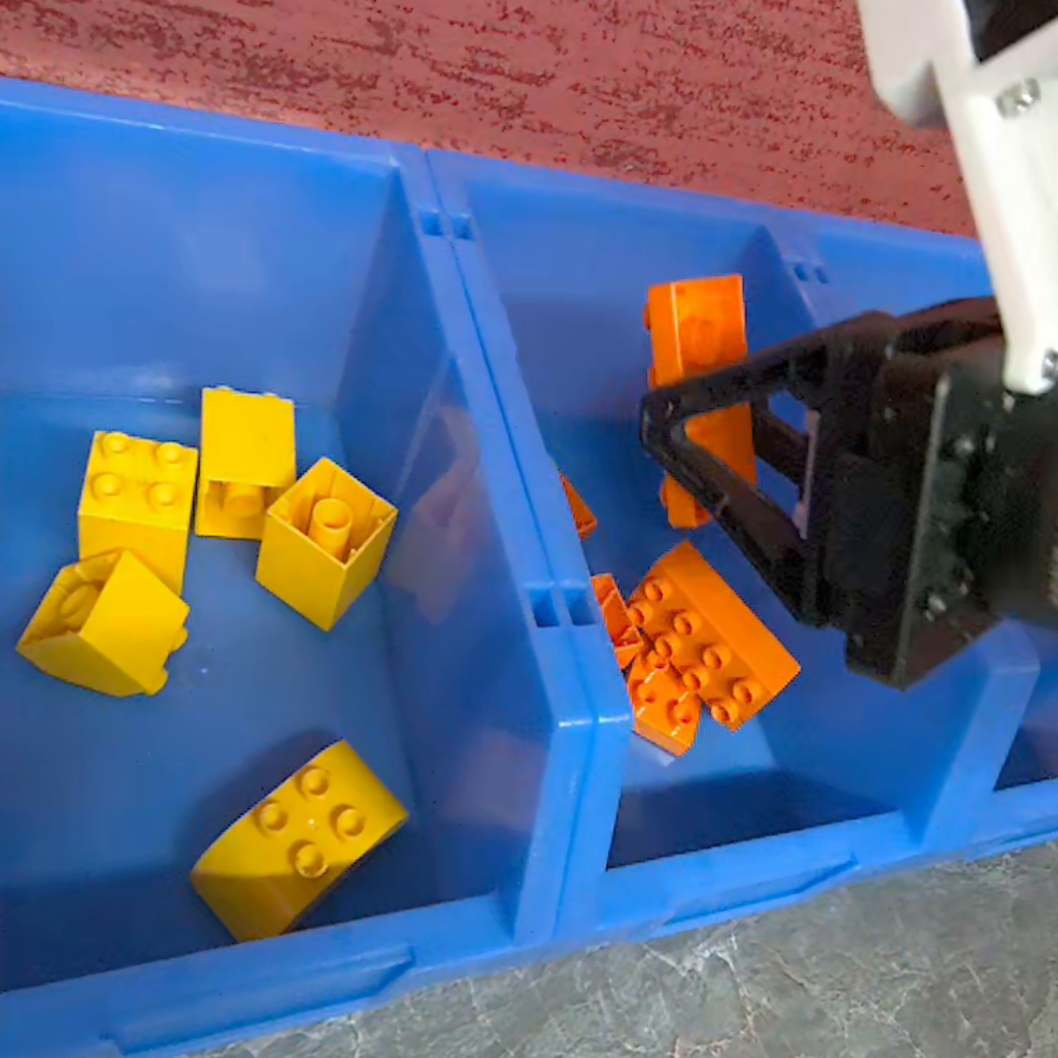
The real-world width of the yellow lego seen at (325, 819) is close to 3.2 cm.
The straight-line distance between the yellow brick seen at (140, 472) and the yellow lego seen at (325, 819) is 11.9 cm.
